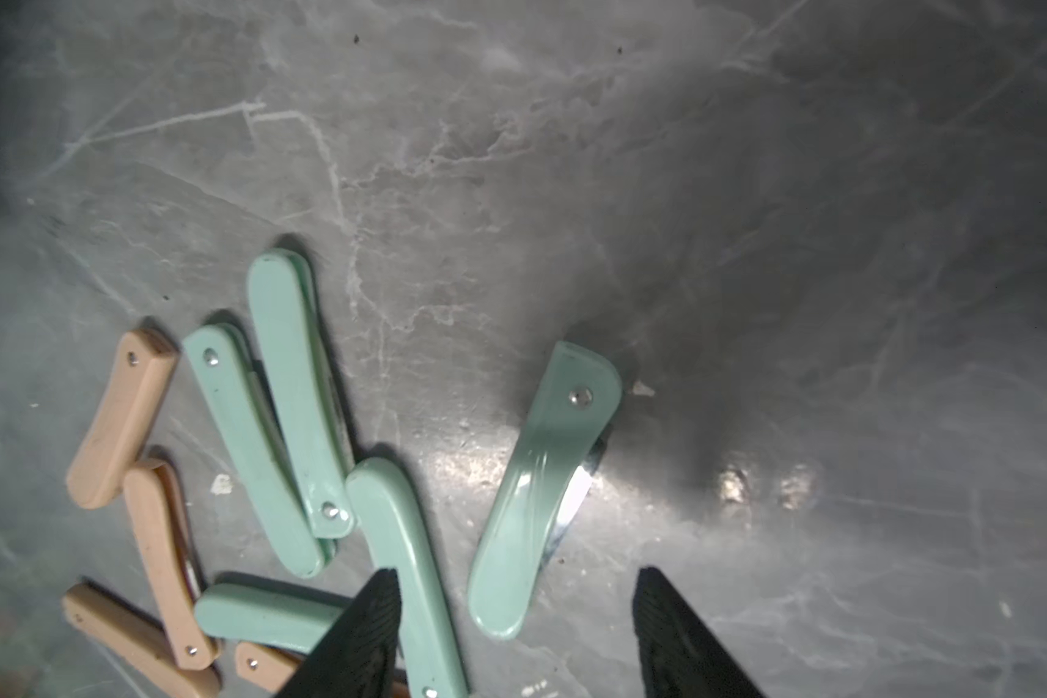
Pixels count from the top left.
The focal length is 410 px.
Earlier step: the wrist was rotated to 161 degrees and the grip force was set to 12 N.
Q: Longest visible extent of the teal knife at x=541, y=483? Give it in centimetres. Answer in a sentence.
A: Measured along its longest side, the teal knife at x=541, y=483 is about 9.8cm.
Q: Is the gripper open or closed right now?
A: The gripper is open, with a wide gap between its two black fingers.
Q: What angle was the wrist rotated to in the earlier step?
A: 161 degrees
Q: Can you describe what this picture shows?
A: A gripper's two black fingers reach over a grey marbled surface where several mint-green and tan folding knives lie, most of them grouped at the left and one green one apart near the middle.
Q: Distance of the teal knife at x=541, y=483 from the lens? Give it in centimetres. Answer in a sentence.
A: In this image, the depth of the teal knife at x=541, y=483 is roughly 12.5cm.
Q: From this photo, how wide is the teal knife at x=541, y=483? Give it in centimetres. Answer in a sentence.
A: Measured across, the teal knife at x=541, y=483 comes to 2.4cm.
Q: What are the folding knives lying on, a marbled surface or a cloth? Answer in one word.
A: Surface
